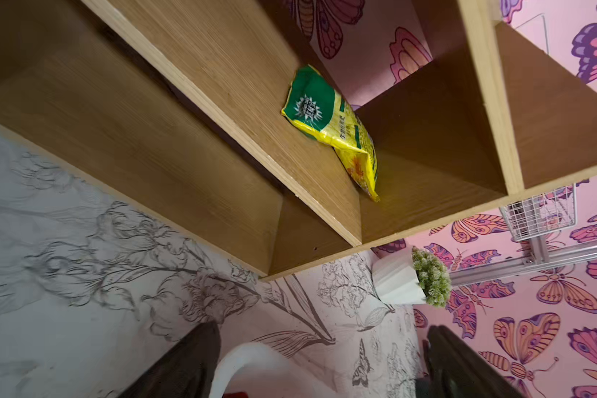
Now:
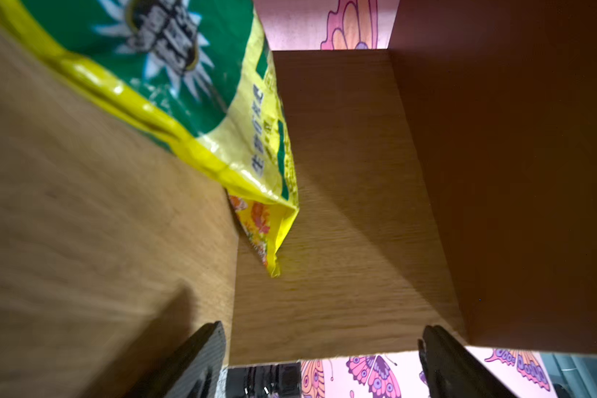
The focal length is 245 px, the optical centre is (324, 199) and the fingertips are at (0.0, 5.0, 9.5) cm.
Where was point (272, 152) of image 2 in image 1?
[351, 134]
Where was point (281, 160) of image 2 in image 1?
[357, 137]
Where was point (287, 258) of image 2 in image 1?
[383, 192]
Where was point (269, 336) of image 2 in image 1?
[379, 228]
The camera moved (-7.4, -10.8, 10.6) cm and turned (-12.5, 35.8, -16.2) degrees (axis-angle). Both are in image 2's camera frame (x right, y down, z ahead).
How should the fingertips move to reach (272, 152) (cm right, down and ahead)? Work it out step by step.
Same point in image 1: (351, 134)
Lens distortion: small
Without the rotation = (351, 134) rotated by (12.5, -35.8, 16.2) degrees = (214, 47)
Parallax in y = 47 - 152 = -105 px
Pixels from centre = 47 - 199 = -152 px
Depth = (focal length * move down - pixels from centre * move ahead) / parallax = (245 * (-10.8) - (-152) * 10.6) / (-105) = (-2646 - (-1611.2)) / (-105) = -1034.8 / (-105) = 9.9 cm
Right of the camera = (x - centre x) * depth / focal length = (272 - 324) * 9.9 / 245 = -2.1 cm
Down from the camera = (y - centre y) * depth / focal length = (152 - 199) * 9.9 / 245 = -1.9 cm
Offset = (right, down, depth) - fingertips = (-2.1, -1.9, 9.9) - (0.0, 5.0, 9.5) = (-2.1, -6.9, 0.4) cm
Between the fingers? no
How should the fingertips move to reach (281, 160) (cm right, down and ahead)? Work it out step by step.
Same point in image 1: (357, 137)
Lens distortion: small
Without the rotation = (357, 137) rotated by (12.5, -35.8, 16.2) degrees = (220, 55)
Parallax in y = 55 - 160 = -105 px
Pixels from centre = 55 - 199 = -144 px
Depth = (focal length * move down - pixels from centre * move ahead) / parallax = (245 * (-10.8) - (-144) * 10.6) / (-105) = (-2646 - (-1526.4)) / (-105) = -1119.6 / (-105) = 10.7 cm
Right of the camera = (x - centre x) * depth / focal length = (281 - 324) * 10.7 / 245 = -1.9 cm
Down from the camera = (y - centre y) * depth / focal length = (160 - 199) * 10.7 / 245 = -1.7 cm
Offset = (right, down, depth) - fingertips = (-1.9, -1.7, 10.7) - (0.0, 5.0, 9.5) = (-1.9, -6.7, 1.2) cm
Between the fingers? no
